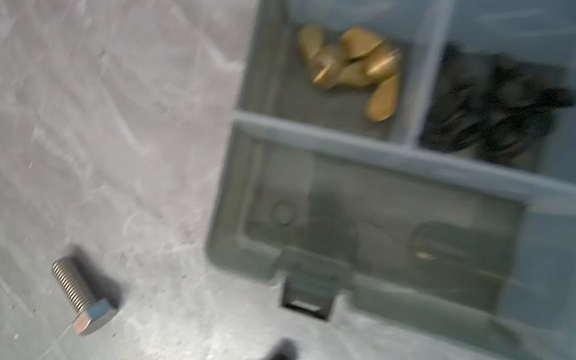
The spot at (54, 193) appears at a camera distance of 21.2 cm.
In camera coordinates, the spot at (60, 53) has a depth of 21.6 cm.
The depth of the spot at (131, 305) is 20.2 cm.
From the camera's viewpoint, the farther of the spot at (522, 328) and the spot at (483, 230) is the spot at (483, 230).
